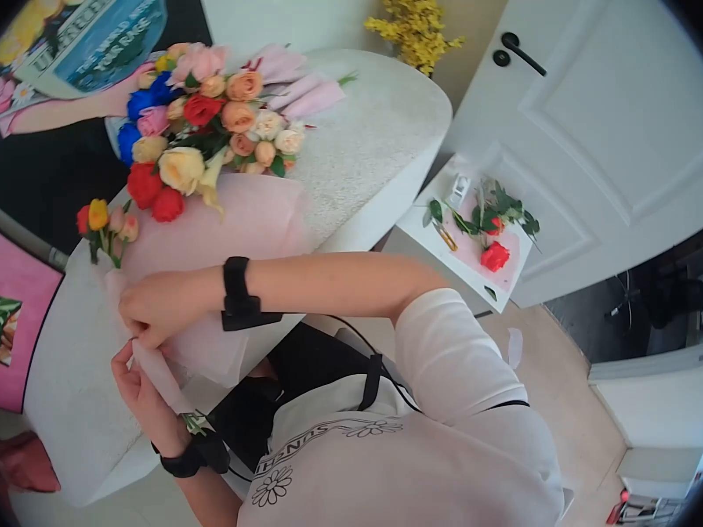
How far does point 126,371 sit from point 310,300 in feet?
0.810

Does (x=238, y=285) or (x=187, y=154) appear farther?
(x=187, y=154)

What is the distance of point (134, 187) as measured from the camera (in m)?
0.273

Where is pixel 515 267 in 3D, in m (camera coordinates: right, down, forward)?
(0.502, 0.011, 0.718)

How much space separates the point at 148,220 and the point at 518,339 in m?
1.559

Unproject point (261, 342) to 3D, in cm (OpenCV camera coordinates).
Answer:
(-20.0, 17.6, 55.9)

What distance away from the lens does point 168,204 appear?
1.027 feet

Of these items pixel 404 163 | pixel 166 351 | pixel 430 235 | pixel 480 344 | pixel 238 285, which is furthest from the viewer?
pixel 430 235

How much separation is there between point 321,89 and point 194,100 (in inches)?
10.60

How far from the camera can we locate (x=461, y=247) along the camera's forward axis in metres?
0.723

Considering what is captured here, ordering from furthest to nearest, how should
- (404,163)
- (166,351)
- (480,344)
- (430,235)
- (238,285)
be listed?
(430,235) > (404,163) > (166,351) > (238,285) > (480,344)

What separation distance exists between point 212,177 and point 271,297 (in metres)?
0.195

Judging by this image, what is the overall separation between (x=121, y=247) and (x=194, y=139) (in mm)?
193

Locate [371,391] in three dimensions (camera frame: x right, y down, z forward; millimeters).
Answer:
(35, 216, 420)

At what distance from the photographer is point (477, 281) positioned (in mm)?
699

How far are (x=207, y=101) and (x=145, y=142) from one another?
132mm

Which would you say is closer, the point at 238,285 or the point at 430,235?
the point at 238,285

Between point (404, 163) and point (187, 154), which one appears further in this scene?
point (404, 163)

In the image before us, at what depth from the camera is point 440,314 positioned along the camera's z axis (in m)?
0.230

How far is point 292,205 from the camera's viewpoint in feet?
1.093

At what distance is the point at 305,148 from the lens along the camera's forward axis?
15.91 inches

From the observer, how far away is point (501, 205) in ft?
2.512

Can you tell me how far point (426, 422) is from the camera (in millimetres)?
186
